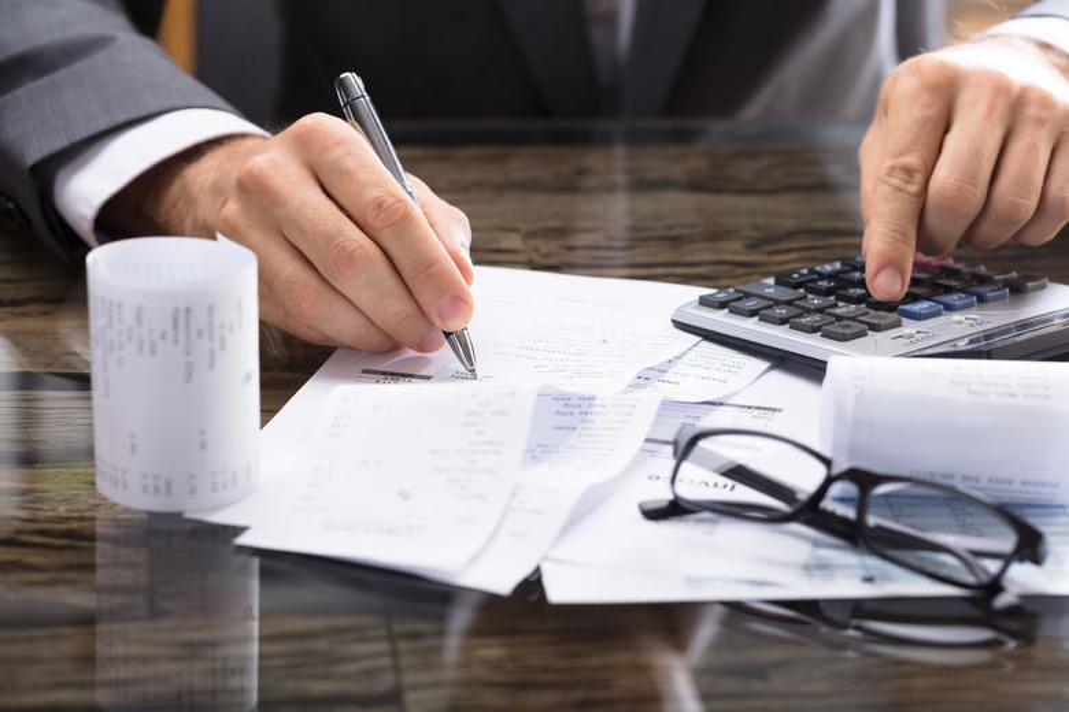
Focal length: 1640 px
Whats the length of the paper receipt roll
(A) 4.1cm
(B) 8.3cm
(B)

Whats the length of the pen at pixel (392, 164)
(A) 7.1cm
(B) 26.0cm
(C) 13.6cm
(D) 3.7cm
(C)

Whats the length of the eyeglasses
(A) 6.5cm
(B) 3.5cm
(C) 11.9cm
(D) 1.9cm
(C)

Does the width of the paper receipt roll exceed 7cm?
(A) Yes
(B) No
(B)

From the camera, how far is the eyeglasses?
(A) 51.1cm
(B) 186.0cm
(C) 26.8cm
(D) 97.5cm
(A)

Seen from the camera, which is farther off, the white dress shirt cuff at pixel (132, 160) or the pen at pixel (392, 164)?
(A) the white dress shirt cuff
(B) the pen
(A)

